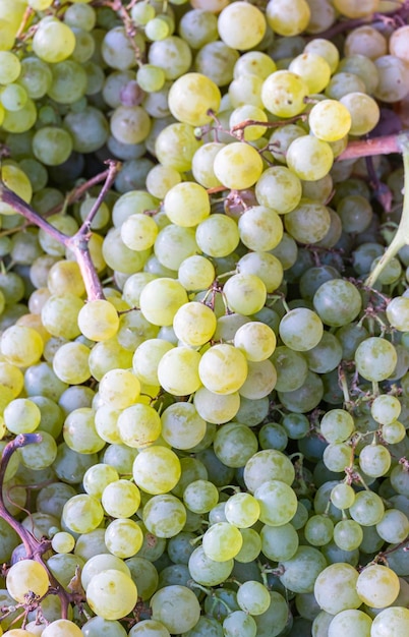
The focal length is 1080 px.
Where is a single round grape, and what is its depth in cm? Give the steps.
Position in the image: (111, 594)
Edges: (89, 582), (133, 605)
Apparent size = √((133 - 89)² + (605 - 582)²) = 50 px
True size ≈ 1.4 cm
Distance = focal length × true size / apparent size = 1080 × 1.4 / 50 = 30.2 cm
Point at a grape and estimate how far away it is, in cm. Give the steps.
Position in the image: (337, 588)
Edges: (336, 614), (340, 562)
Apparent size = √((340 - 336)² + (614 - 562)²) = 52 px
True size ≈ 1.6 cm
Distance = focal length × true size / apparent size = 1080 × 1.6 / 52 = 33.2 cm
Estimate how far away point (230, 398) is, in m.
0.331
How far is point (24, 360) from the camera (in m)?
0.369
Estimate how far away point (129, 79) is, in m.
0.413
